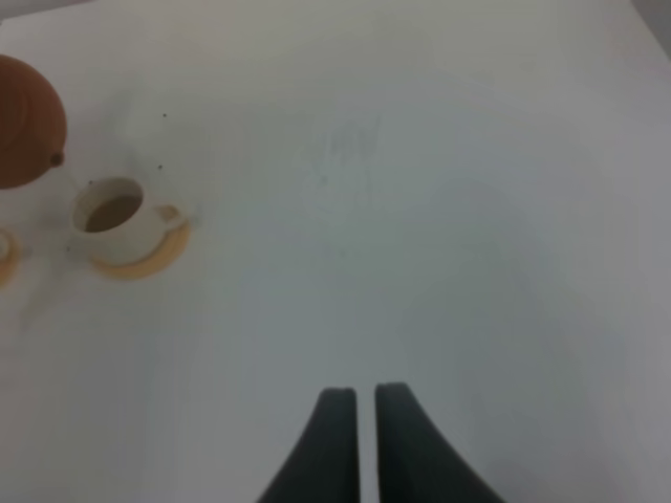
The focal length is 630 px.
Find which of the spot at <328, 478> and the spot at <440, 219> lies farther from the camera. spot at <440, 219>
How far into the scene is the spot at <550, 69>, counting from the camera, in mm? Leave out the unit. 557
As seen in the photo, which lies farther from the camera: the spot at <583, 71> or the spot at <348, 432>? spot at <583, 71>
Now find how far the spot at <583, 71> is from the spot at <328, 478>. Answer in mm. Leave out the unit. 548
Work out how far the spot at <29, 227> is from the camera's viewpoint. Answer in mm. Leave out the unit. 515
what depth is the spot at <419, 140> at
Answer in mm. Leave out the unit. 524
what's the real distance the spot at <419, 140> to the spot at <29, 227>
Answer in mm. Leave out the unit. 325
